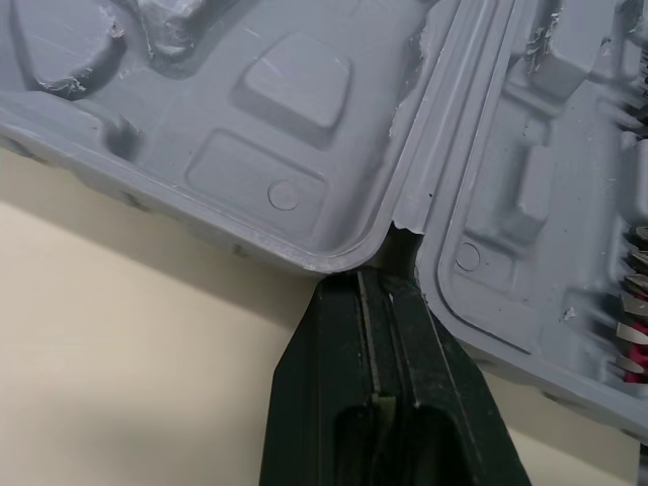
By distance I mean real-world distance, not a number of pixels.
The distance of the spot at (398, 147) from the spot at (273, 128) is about 33 millimetres.
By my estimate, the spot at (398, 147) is 96 millimetres from the camera.
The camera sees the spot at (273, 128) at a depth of 105 millimetres.
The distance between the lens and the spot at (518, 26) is 124 millimetres.
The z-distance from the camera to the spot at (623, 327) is 106 millimetres.
